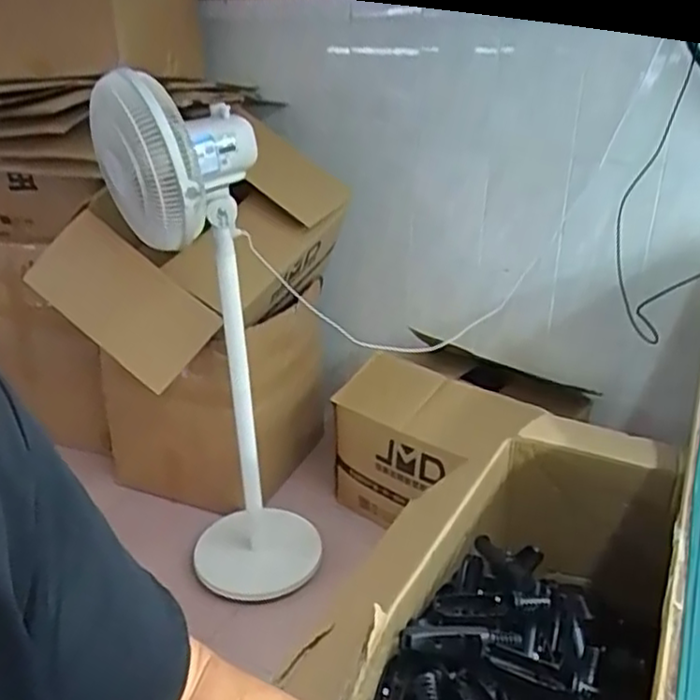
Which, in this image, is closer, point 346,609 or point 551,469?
point 551,469

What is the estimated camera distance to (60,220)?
1812 mm

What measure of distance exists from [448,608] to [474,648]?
5.8 centimetres

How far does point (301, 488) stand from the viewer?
2166mm

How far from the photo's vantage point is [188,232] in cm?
113.7

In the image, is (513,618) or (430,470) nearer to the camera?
(513,618)

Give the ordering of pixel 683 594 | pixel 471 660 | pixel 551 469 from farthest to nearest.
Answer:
pixel 551 469 → pixel 471 660 → pixel 683 594

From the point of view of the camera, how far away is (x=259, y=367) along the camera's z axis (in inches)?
67.37

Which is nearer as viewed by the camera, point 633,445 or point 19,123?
point 633,445

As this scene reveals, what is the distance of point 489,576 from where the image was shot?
77.2 cm

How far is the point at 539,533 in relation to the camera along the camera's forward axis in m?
0.977

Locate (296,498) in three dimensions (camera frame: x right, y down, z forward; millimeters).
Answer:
(-169, 465, 2147)

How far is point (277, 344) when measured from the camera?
66.22 inches

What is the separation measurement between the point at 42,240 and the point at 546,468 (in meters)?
1.515

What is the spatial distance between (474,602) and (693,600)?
11.37 inches

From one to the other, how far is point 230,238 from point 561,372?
897 millimetres

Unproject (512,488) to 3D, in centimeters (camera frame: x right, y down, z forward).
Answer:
(22.9, 19.6, 96.5)

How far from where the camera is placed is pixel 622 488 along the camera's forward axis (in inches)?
35.08

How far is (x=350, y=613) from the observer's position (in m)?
1.636

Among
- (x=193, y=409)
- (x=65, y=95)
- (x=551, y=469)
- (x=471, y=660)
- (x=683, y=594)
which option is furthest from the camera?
(x=193, y=409)

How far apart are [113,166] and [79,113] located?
37.3cm

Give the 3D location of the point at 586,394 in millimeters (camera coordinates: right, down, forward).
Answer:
(573, 108, 1663)

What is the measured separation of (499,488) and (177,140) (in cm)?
72.1
